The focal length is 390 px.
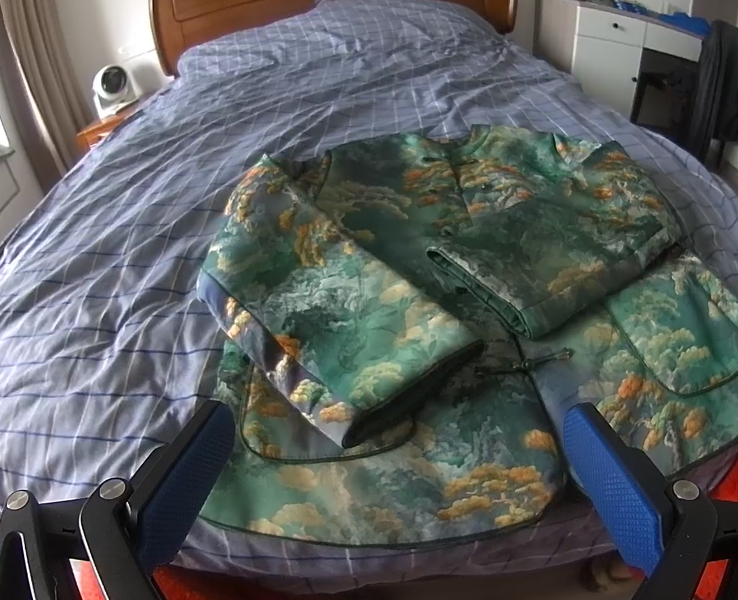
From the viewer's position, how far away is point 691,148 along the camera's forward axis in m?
1.359

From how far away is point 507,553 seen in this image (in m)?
0.296

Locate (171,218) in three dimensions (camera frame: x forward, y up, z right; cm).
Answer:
(55.5, 12.6, -31.2)

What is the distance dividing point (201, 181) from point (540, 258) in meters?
0.561

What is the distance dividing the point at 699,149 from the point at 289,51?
1977mm

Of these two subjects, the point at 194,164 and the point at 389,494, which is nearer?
the point at 389,494

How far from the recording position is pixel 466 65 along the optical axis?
3.560ft

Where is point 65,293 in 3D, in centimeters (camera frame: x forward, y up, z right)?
(46.6, 0.8, -46.1)

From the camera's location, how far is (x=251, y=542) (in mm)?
258

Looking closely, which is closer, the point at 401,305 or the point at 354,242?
the point at 401,305

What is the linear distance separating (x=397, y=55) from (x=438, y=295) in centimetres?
120.6

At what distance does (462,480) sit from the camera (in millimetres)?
247

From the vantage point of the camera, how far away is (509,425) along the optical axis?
0.261m

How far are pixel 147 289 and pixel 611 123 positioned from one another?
3.019 ft

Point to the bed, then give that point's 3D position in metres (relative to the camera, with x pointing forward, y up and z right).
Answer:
[82, 228], at (0.587, 0.130, -0.542)

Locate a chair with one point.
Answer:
(723, 83)

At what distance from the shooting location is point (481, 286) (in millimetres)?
341

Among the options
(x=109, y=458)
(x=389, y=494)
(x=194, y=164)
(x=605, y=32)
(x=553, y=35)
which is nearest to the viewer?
(x=389, y=494)

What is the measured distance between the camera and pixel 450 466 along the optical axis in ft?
0.840
